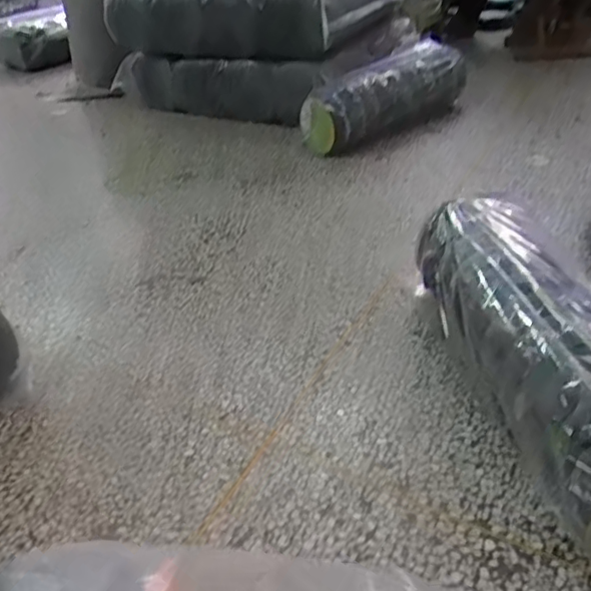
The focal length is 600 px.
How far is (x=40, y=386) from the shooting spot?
0.94 meters

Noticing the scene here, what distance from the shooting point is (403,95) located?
62.94 inches

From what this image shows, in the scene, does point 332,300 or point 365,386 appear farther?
point 332,300

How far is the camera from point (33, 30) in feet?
8.00

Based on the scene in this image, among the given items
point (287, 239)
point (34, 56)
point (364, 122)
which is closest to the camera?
point (287, 239)

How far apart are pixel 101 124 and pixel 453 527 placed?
172.4 cm

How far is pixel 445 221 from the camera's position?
94.0 cm

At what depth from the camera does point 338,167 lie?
1541mm

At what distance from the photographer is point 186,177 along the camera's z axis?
157.5 centimetres

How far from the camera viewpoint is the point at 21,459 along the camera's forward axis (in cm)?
82.8

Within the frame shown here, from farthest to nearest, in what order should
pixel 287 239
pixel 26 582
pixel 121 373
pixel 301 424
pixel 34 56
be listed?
pixel 34 56 → pixel 287 239 → pixel 121 373 → pixel 301 424 → pixel 26 582

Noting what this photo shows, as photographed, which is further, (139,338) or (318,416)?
(139,338)

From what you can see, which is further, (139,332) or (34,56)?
(34,56)

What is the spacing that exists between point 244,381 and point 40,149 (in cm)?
133.3

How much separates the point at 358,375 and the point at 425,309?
0.582 ft

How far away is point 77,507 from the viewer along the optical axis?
0.76m

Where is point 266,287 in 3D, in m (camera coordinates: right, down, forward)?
(-0.054, -0.014, 1.138)

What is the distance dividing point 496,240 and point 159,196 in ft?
2.93

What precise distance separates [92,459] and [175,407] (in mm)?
136

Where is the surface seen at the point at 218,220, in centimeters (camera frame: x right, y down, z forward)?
(-17.3, -16.9, 135.8)

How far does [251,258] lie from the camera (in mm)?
1229

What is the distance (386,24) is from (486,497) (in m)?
1.65

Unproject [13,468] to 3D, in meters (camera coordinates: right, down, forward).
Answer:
(-0.384, 0.235, 0.818)
